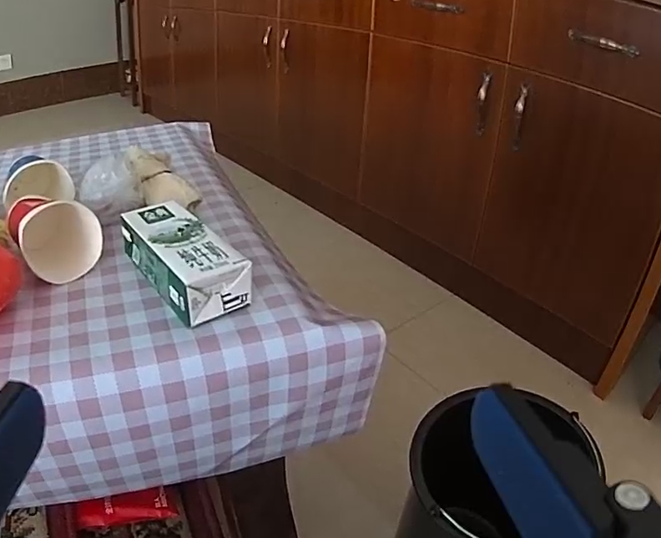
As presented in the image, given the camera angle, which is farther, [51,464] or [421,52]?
[421,52]

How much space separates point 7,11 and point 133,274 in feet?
8.578

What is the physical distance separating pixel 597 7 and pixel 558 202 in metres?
0.378

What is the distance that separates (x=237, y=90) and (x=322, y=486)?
1.353m

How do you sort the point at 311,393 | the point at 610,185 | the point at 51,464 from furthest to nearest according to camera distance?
1. the point at 610,185
2. the point at 311,393
3. the point at 51,464

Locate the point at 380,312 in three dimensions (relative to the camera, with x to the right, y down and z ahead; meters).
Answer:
(0.113, 0.098, 1.145)

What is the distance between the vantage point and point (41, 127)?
2145 millimetres

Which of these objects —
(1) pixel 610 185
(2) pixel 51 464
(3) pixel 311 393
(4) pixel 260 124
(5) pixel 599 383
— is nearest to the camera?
(2) pixel 51 464

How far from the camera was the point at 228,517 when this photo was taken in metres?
0.509

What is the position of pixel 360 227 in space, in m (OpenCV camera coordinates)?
(0.085, -0.113, 1.412)

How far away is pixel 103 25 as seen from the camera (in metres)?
2.439

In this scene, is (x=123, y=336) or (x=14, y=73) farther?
(x=14, y=73)

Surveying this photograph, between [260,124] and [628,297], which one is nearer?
[628,297]

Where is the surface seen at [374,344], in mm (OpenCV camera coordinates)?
(33, 56, 380)

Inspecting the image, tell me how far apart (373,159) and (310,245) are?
284mm

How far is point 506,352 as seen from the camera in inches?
41.72

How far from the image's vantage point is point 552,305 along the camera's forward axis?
1.005 metres

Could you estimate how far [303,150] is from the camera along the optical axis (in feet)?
4.910

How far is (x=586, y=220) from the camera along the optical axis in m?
0.888

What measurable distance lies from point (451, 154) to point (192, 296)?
0.879m

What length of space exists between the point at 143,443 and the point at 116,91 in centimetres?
285.7

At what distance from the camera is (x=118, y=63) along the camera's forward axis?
2.567 m

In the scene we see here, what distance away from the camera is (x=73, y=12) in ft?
7.495
